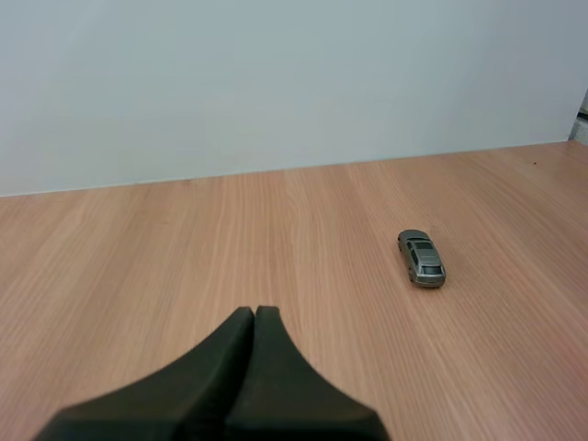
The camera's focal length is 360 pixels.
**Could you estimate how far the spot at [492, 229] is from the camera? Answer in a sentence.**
The camera is 13.8 inches from the spot at [492, 229].

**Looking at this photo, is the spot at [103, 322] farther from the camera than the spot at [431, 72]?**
No.

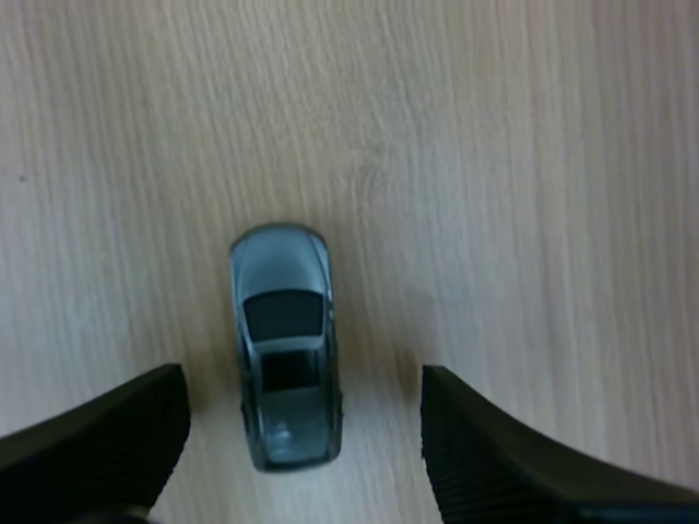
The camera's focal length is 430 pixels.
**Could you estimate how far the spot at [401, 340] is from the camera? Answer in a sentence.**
The camera is 5.0 inches from the spot at [401, 340].

